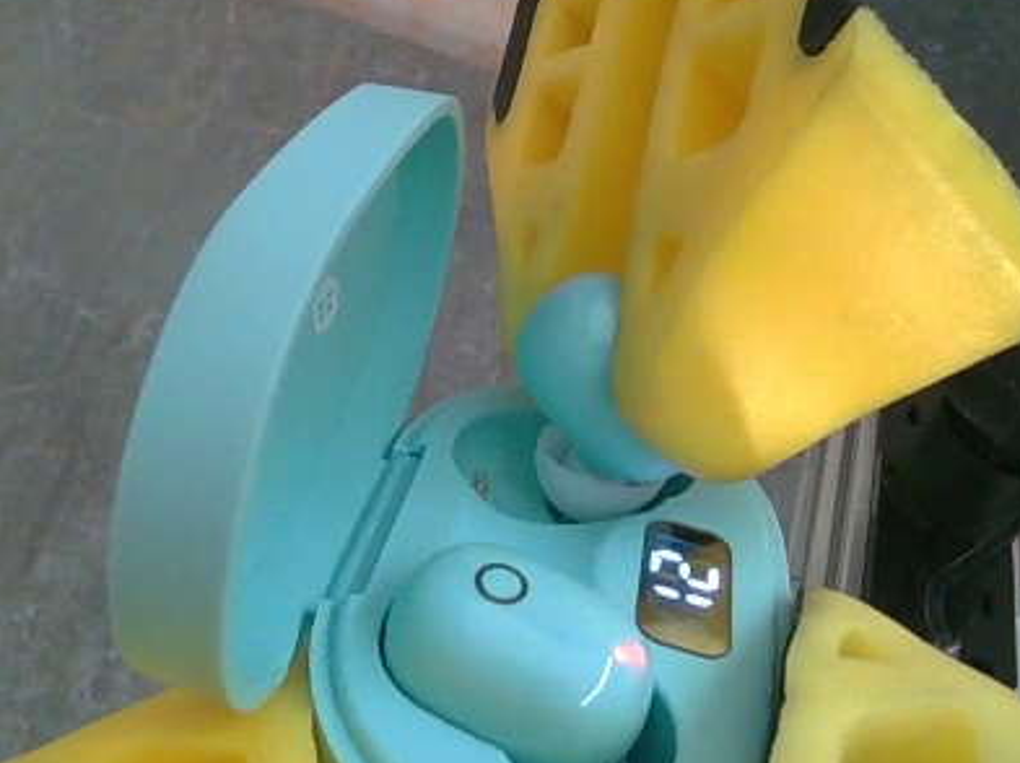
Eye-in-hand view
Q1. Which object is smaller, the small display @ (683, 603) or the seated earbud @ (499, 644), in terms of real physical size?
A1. the small display

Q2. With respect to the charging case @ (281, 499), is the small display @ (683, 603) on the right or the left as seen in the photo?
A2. right

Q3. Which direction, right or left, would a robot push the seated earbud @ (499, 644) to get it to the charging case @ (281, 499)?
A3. left

